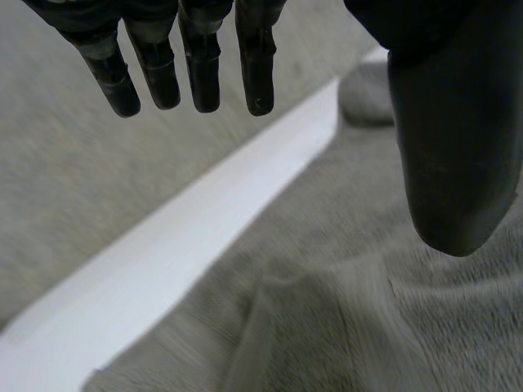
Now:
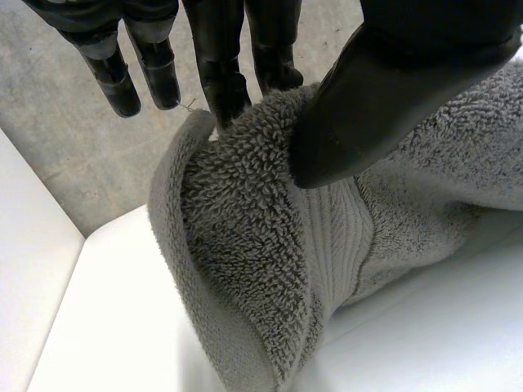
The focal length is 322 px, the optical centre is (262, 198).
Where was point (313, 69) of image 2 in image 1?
[234, 88]
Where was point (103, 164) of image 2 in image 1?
[7, 241]
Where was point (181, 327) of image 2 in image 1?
out of view
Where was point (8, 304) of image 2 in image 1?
out of view
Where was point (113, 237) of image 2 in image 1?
[30, 327]
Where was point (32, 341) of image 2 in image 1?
out of view
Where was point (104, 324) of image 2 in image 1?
out of view
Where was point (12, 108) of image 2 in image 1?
out of view
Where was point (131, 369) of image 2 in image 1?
out of view
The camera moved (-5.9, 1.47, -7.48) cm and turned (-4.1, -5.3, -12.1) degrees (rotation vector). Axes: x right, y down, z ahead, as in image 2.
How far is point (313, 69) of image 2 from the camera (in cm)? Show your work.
Same point in image 1: (234, 88)
Lens distortion: small
Corrected for the turn = (234, 88) rotated by (4.1, 5.3, 12.1) degrees = (290, 61)
Parallax in x = 290 - 313 = -23 px
Pixels from centre = 290 - 262 = 28 px
Depth = (focal length · move right - pixels from centre · move ahead) / parallax = (322 · (-5.9) - 28 · (-7.48)) / (-23) = (-1899.8 - (-209.44)) / (-23) = -1690.36 / (-23) = 73.5 cm
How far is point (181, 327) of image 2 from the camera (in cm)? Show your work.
Same point in image 1: out of view, so can't triangulate
Estimated depth ≈ 33.7 cm
